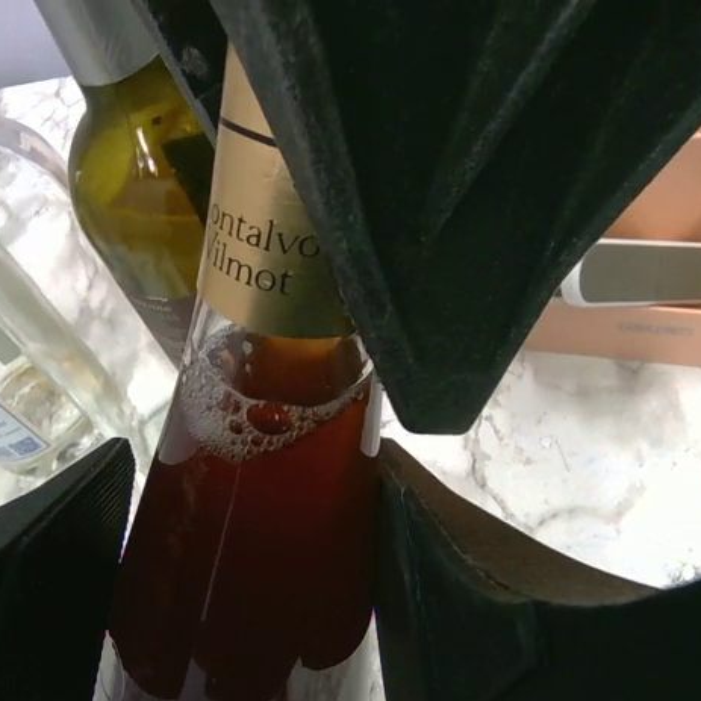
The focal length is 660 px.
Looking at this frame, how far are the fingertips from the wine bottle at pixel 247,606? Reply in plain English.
Right now, the wine bottle at pixel 247,606 is 4.5 centimetres from the gripper tips.
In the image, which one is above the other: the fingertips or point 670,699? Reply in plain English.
The fingertips appear above point 670,699 in the image.
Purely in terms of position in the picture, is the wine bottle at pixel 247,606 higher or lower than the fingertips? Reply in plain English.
The wine bottle at pixel 247,606 is lower in the picture.
